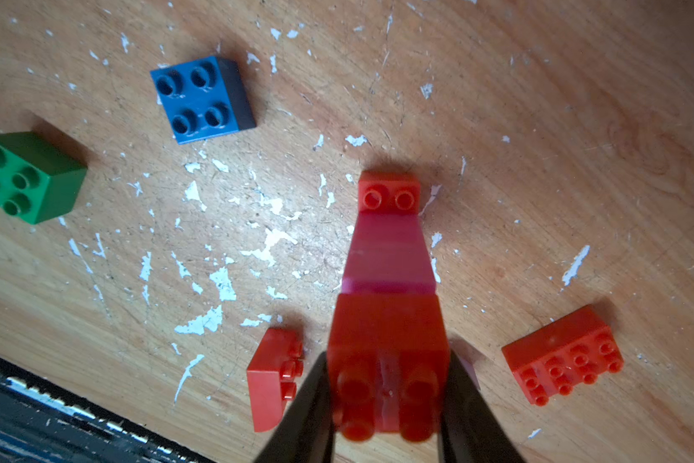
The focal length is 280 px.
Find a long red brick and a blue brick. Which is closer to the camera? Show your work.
Long red brick: at (564, 354), depth ≈ 17.5 cm
Blue brick: at (202, 98), depth ≈ 13.1 cm
Comparison: 13.1 < 17.5
Closer to the camera: blue brick
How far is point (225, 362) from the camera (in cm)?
20.1
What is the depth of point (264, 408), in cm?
17.2
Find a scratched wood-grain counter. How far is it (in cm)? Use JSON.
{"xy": [603, 89], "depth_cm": 14.8}
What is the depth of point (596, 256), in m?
0.176
